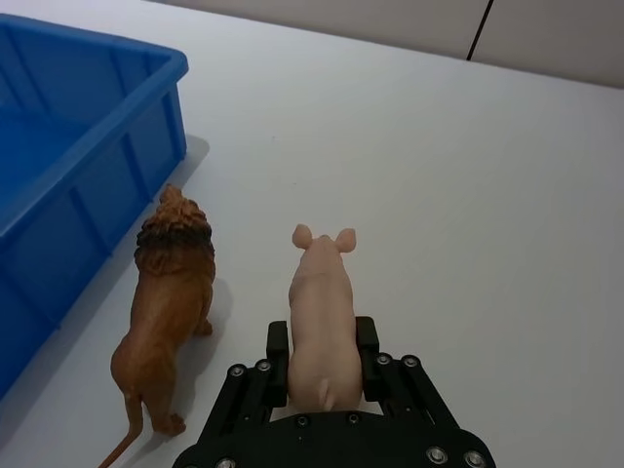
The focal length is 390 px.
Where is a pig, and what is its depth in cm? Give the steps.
Pixel: (321, 303)
Edge pixels: (291, 318), (354, 318)
Apparent size = 354 - 291 = 63 px
True size ≈ 2.6 cm
Distance from the camera = focal length · true size / apparent size = 390 · 2.6 / 63 = 16.1 cm
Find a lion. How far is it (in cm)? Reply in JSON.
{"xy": [171, 293], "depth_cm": 15.5}
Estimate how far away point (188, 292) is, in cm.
15.9
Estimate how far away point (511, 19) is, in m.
0.406
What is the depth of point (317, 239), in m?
0.183
